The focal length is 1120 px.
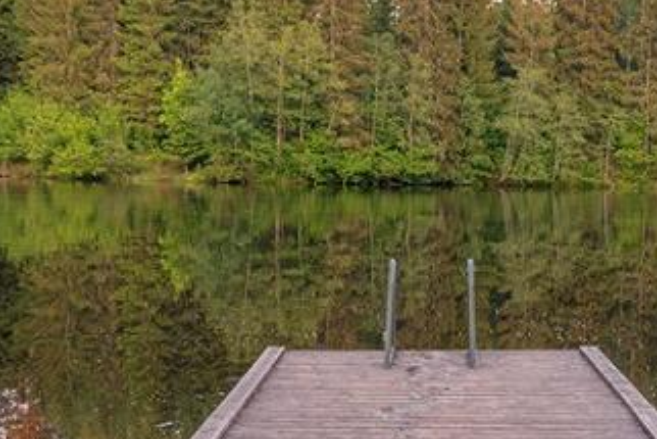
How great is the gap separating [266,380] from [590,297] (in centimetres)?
1018

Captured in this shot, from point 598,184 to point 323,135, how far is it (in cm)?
1448

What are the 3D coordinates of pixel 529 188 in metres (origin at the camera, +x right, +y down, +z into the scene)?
(10.34, -1.59, 56.89)

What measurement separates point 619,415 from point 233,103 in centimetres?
4592

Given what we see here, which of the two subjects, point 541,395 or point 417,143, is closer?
point 541,395

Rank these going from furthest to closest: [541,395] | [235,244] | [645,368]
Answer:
1. [235,244]
2. [645,368]
3. [541,395]

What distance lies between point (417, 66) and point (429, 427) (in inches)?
1854

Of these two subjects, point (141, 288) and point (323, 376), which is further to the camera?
point (141, 288)

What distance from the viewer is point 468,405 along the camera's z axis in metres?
9.31

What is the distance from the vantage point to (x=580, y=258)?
25.0 metres

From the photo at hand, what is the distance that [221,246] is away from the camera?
26.2 m

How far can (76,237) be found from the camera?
2751 centimetres

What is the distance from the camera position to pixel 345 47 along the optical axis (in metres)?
55.5

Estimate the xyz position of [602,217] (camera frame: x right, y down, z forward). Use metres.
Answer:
(9.55, -0.08, 38.26)

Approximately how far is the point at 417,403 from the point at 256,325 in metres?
6.99

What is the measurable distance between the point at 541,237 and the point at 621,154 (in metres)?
28.9

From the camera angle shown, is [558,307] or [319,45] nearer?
[558,307]

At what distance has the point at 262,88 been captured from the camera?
5401 centimetres

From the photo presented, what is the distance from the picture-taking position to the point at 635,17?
60346 millimetres

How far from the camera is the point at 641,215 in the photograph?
1571 inches

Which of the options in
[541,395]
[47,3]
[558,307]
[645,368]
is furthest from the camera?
[47,3]

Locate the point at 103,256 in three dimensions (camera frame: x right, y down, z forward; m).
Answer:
(-4.66, 0.77, 23.73)

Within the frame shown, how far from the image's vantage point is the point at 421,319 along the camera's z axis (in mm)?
16852
